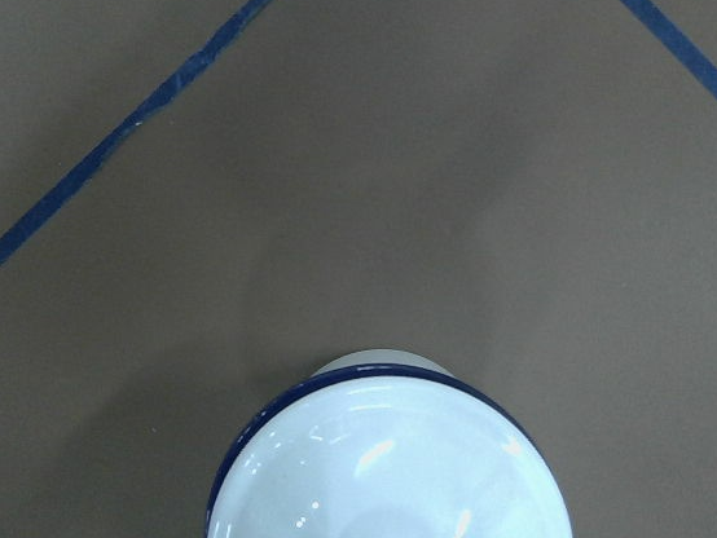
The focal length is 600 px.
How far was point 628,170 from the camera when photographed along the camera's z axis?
0.901 feet

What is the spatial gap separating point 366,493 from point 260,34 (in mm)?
214

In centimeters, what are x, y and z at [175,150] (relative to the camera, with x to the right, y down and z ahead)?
(-8.7, -5.6, 28.4)

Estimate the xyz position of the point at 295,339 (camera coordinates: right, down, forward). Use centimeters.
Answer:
(-2.9, 3.3, 28.0)

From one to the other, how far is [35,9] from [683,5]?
1.003 feet

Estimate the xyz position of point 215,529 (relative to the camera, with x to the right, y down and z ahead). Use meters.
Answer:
(-0.042, 0.077, 0.177)

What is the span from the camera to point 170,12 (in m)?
0.286

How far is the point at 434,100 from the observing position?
280 millimetres

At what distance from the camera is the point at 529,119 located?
0.910 feet

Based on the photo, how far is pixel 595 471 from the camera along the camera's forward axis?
10.74 inches

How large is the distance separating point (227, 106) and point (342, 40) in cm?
6.2

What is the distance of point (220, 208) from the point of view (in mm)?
283

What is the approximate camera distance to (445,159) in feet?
0.915

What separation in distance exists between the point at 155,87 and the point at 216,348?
12.8cm

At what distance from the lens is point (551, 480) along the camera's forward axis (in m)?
0.186

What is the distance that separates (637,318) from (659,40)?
12.7 centimetres

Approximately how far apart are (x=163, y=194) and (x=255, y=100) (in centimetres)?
6.2

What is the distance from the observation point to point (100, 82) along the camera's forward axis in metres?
0.287
